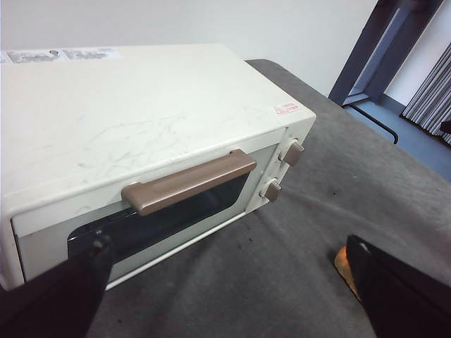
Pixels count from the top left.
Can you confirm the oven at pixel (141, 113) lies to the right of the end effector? no
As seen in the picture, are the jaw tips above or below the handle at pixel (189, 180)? below
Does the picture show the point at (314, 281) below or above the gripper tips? below
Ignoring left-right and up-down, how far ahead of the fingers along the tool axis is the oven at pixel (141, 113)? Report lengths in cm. 20 centimeters
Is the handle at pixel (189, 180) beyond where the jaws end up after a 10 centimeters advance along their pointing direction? yes
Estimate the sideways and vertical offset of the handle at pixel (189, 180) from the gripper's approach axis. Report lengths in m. 0.04 meters to the left, then 0.04 meters down
